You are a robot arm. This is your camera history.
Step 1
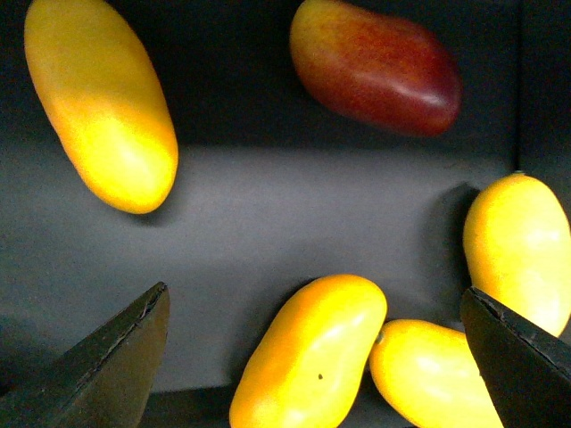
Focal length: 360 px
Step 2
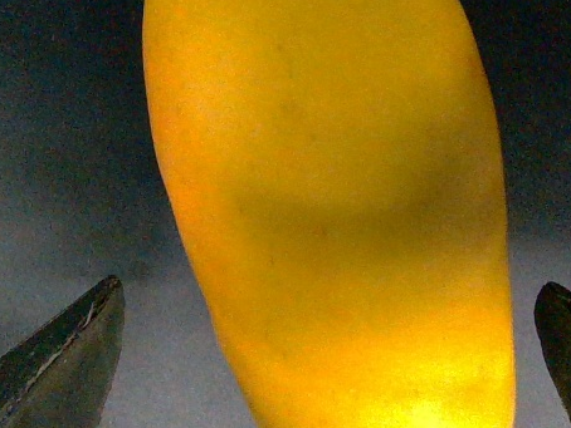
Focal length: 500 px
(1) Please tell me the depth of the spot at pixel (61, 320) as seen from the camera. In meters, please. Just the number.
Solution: 0.084
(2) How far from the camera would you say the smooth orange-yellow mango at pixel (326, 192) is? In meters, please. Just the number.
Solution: 0.066
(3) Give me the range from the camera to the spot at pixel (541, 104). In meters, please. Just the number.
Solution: 0.129
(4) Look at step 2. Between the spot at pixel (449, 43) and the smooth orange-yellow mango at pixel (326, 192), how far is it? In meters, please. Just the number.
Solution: 0.028
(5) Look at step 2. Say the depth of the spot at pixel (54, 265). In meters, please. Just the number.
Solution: 0.122
